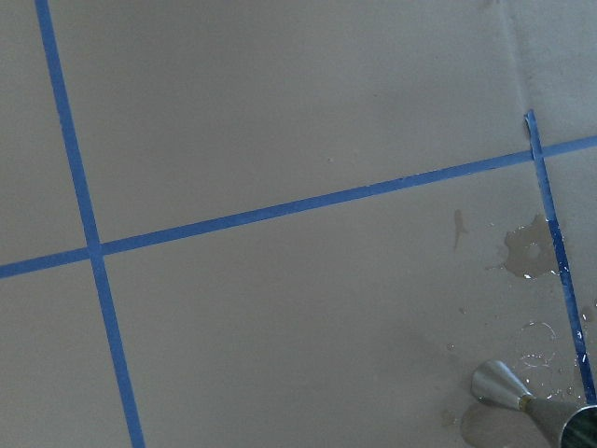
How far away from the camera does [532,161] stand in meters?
0.467

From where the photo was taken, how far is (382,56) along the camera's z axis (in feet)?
1.523

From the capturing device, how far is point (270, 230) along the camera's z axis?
0.418 meters

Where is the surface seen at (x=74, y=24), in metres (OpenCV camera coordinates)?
(-0.221, -0.199, 0.425)

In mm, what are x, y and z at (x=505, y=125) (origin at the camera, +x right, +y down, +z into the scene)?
(223, -109, 470)

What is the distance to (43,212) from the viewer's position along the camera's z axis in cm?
39.3

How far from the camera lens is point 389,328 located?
41.8cm

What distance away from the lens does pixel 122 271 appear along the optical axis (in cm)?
39.4

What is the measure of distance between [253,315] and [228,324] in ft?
0.080

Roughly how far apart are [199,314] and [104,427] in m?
0.123

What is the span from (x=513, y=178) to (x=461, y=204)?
6.8 centimetres

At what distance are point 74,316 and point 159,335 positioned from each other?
3.00 inches

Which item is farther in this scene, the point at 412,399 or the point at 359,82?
the point at 359,82

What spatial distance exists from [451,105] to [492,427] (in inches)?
12.92

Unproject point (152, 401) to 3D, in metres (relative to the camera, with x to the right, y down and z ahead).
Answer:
(-0.128, 0.154, 0.380)

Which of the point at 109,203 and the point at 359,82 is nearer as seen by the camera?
the point at 109,203

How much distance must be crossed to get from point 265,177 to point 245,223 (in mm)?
49

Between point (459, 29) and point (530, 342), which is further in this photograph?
point (459, 29)

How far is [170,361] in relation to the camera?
0.387 meters

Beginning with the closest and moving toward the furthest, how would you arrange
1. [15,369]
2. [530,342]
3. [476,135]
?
[15,369] < [530,342] < [476,135]

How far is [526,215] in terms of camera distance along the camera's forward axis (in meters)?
0.456

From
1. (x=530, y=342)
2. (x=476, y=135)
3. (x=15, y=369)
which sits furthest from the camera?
(x=476, y=135)

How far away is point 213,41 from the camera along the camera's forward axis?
0.441m
